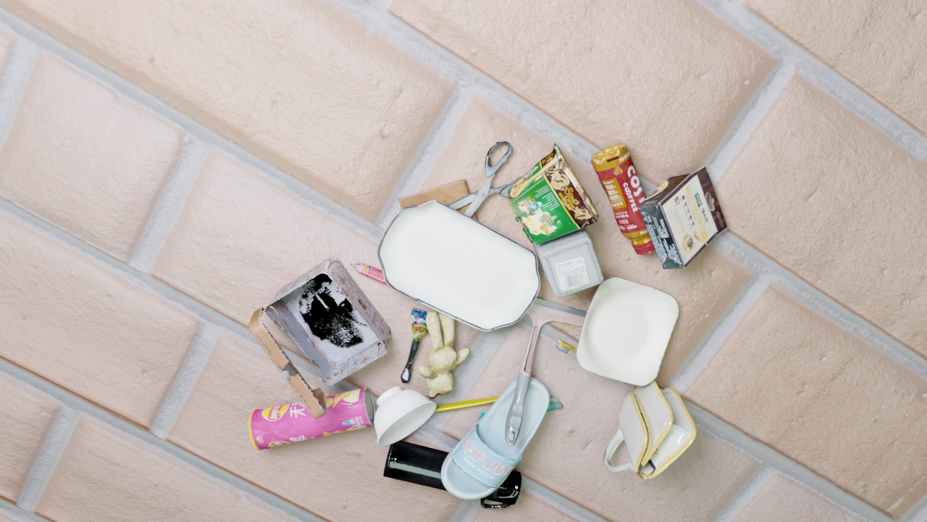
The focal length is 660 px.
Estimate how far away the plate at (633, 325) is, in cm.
110.0
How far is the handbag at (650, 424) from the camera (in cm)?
111.1
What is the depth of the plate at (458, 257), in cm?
105.2
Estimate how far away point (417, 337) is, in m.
1.131
